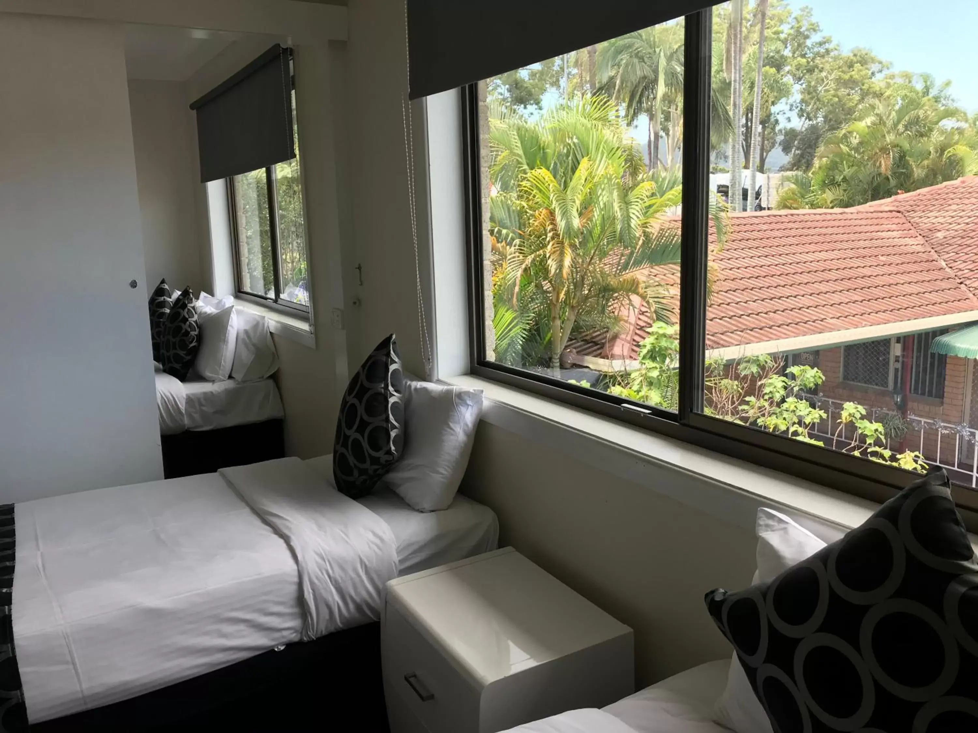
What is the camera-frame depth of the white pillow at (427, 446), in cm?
236.1
